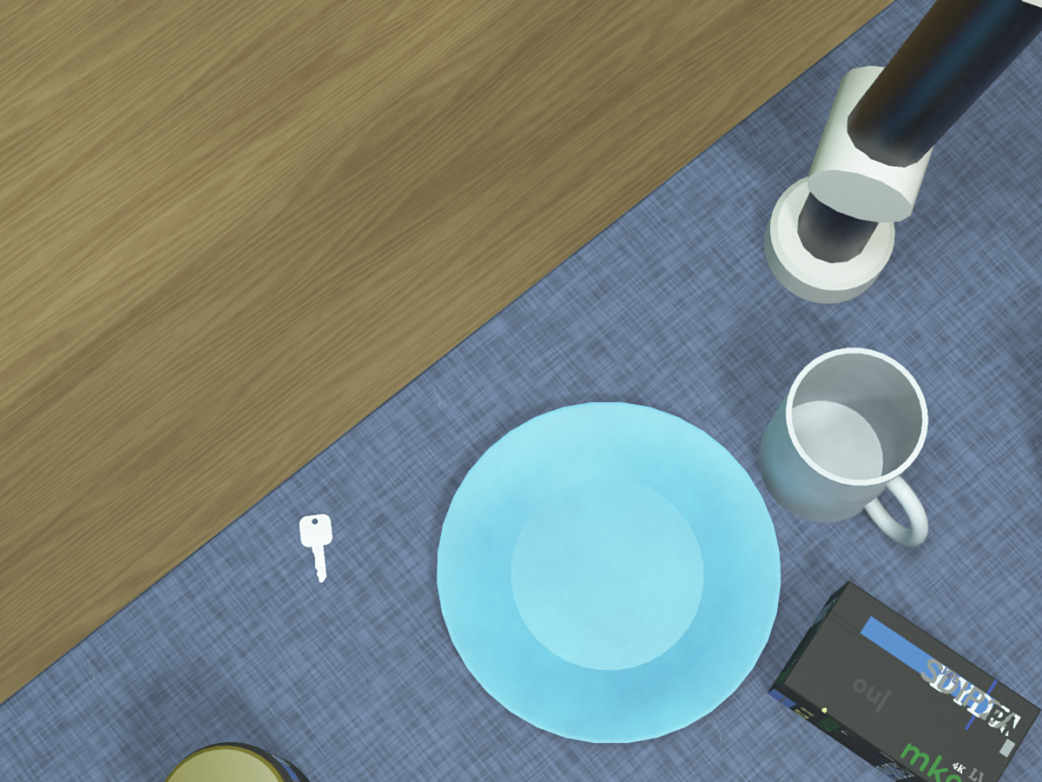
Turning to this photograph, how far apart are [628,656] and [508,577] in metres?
0.085

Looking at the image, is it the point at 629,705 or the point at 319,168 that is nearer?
the point at 629,705

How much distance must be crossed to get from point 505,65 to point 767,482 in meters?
0.952

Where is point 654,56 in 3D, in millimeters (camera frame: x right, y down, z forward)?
(145, -362, 1925)

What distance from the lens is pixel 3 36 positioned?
1927 millimetres

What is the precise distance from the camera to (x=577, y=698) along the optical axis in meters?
1.040

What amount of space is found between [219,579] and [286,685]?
0.248 feet

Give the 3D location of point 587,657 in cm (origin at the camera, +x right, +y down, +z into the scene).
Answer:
(3.9, 15.8, 105.4)

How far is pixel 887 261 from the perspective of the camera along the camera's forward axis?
109.0 cm

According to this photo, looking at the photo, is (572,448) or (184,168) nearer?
(572,448)

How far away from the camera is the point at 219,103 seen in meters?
1.908

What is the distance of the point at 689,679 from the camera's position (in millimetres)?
1043

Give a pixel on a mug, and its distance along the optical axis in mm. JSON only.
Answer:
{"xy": [847, 438], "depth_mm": 1089}

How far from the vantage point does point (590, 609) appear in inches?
41.79

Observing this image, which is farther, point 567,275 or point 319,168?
point 319,168

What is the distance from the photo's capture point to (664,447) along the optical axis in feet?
3.532

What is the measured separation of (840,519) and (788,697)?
0.118 m

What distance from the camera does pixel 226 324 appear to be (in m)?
1.846
